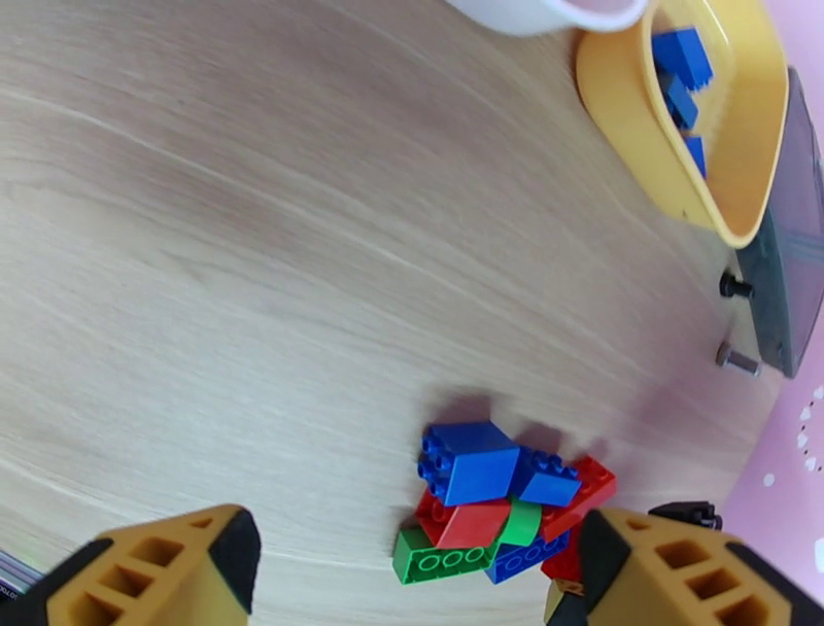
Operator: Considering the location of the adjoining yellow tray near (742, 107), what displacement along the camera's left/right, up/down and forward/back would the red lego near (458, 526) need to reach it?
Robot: 245 mm to the right, 284 mm up and 24 mm forward
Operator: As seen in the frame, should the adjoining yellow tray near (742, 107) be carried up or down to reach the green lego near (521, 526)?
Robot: Down
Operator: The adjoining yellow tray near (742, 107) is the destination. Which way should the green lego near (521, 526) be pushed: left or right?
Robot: Right
